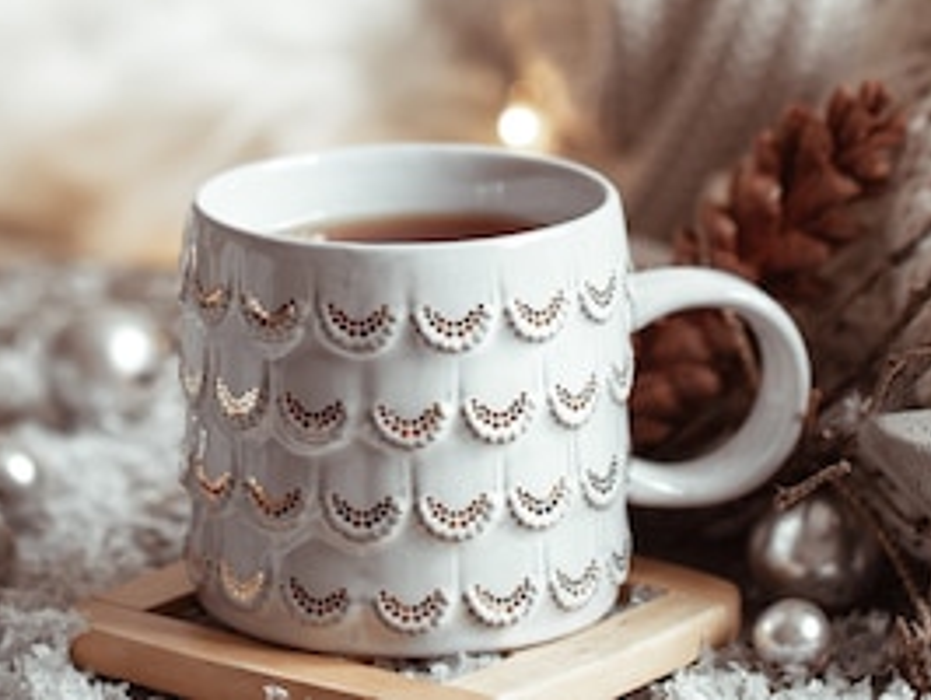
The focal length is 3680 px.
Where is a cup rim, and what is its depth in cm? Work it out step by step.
Pixel: (383, 155)
Edges: (194, 201), (617, 190)
Size in the image = sqrt((617 - 194)^2 + (201 - 190)^2) = 423 px
Actual size ≈ 8.5 cm
Depth = focal length * actual size / size in the image = 3680 * 8.5 / 423 = 73.9 cm
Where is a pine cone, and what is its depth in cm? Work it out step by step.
Pixel: (761, 250)
Edges: (642, 449), (873, 82)
Size in the image = sqrt((873 - 642)^2 + (449 - 82)^2) = 434 px
Actual size ≈ 9.1 cm
Depth = focal length * actual size / size in the image = 3680 * 9.1 / 434 = 77.2 cm
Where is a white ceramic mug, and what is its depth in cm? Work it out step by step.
Pixel: (432, 397)
Edges: (187, 411), (803, 383)
Size in the image = sqrt((803 - 187)^2 + (411 - 383)^2) = 617 px
Actual size ≈ 11.7 cm
Depth = focal length * actual size / size in the image = 3680 * 11.7 / 617 = 69.8 cm
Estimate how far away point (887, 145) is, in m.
0.772
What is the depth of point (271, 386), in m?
0.701
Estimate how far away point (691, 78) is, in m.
0.916
